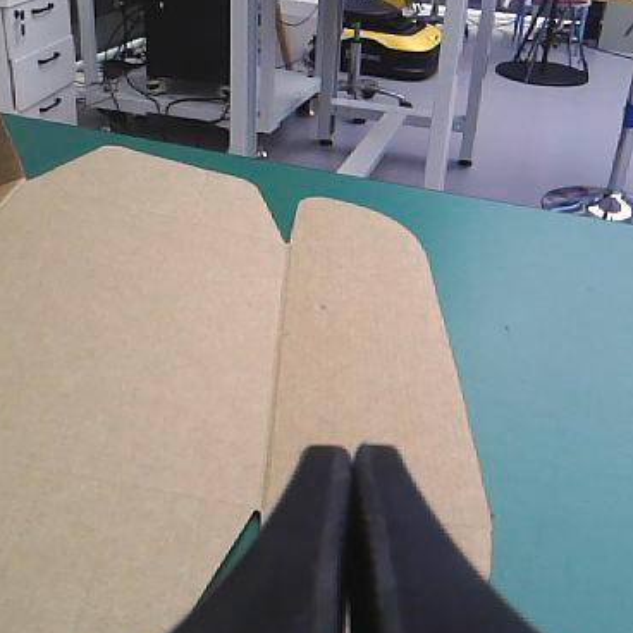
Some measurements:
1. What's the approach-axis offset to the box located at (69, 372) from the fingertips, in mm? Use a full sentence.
Along the tool axis, the box located at (69, 372) sits beyond the tool tip by 274 mm.
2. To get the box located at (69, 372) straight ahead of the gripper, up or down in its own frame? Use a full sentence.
In the end effector's frame, the vertical direction toward the box located at (69, 372) is down.
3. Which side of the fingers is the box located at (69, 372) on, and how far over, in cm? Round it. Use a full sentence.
Taken left-right from the claw, the box located at (69, 372) is located 14 cm to the left.
